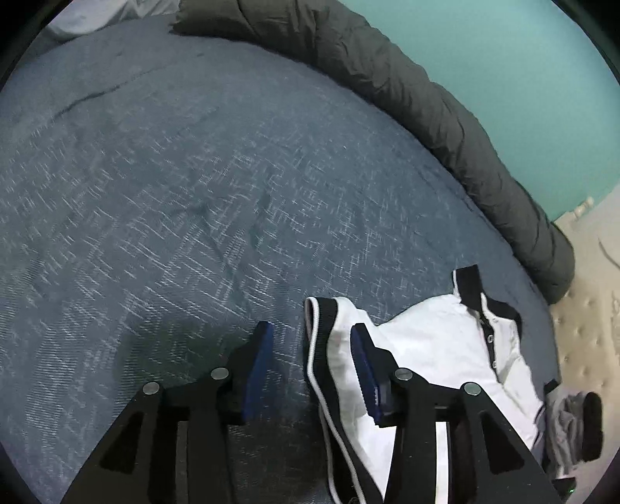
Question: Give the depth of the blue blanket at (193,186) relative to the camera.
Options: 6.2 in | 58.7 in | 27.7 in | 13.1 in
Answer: 6.2 in

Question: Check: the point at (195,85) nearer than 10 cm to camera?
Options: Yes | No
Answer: No

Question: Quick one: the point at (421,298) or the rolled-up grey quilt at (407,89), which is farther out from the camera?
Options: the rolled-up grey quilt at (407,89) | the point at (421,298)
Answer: the rolled-up grey quilt at (407,89)

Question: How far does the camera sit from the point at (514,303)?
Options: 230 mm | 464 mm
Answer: 464 mm

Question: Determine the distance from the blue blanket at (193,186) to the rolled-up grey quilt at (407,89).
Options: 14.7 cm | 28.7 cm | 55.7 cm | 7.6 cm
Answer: 55.7 cm

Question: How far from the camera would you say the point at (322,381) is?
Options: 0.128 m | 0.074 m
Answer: 0.128 m

